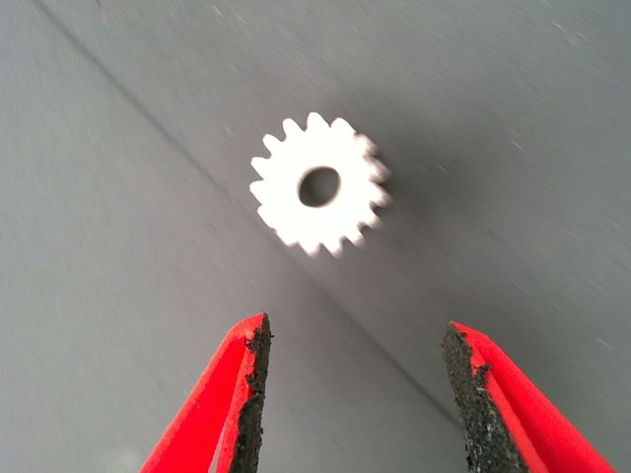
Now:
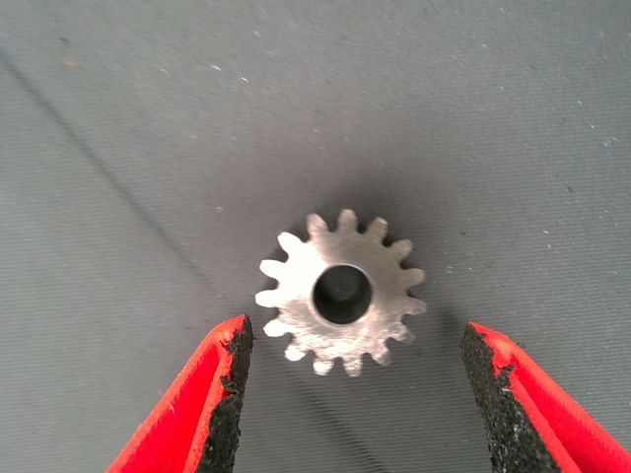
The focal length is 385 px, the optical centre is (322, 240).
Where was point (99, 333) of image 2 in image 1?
[146, 230]
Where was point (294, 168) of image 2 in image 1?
[284, 88]
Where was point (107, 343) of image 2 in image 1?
[153, 238]
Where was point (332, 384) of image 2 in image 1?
[322, 266]
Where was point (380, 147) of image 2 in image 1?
[355, 64]
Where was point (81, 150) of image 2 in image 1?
[120, 86]
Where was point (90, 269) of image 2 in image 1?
[135, 181]
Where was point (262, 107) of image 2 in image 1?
[256, 38]
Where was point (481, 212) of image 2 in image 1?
[448, 116]
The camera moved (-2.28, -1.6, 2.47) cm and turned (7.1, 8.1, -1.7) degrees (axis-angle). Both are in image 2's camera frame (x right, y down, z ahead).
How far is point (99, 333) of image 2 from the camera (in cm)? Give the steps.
Same point in image 1: (146, 230)
Lens distortion: small
Corrected for the turn = (146, 230) rotated by (-7.1, -8.1, 1.7) degrees = (74, 272)
Shift in y = 272 - 333 = -61 px
Pixels from centre = 272 - 240 = 32 px
Depth = (focal length * move down - pixels from centre * move ahead) / shift = (385 * (-1.6) - 32 * 2.47) / (-61) = (-616 - 79.04) / (-61) = -695.04 / (-61) = 11.4 cm
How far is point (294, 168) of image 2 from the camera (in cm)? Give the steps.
Same point in image 1: (284, 88)
Lens distortion: small
Corrected for the turn = (284, 88) rotated by (-7.1, -8.1, 1.7) degrees = (234, 136)
Shift in x = 234 - 294 = -60 px
Pixels from centre = 234 - 322 = -88 px
Depth = (focal length * move right - pixels from centre * move ahead) / shift = (385 * (-2.28) - (-88) * 2.47) / (-60) = (-877.8 - (-217.36)) / (-60) = -660.44 / (-60) = 11.0 cm
